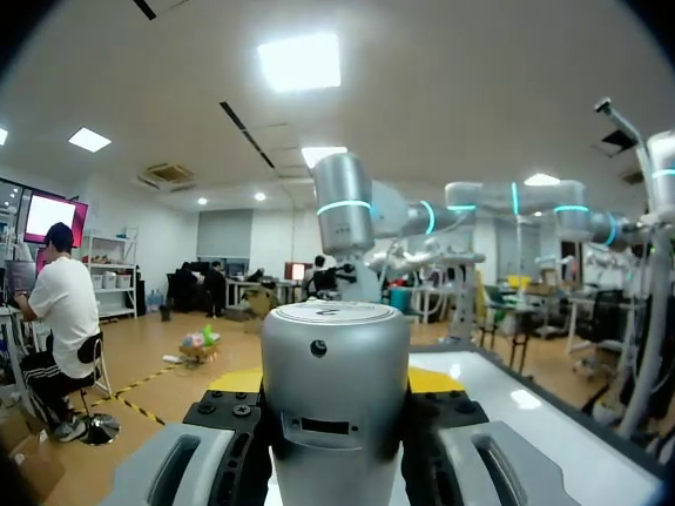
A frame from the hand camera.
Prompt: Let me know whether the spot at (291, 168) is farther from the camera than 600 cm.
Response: no

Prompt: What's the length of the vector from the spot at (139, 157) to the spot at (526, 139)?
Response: approximately 523 cm

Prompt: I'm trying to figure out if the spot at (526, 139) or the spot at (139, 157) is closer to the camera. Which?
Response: the spot at (526, 139)

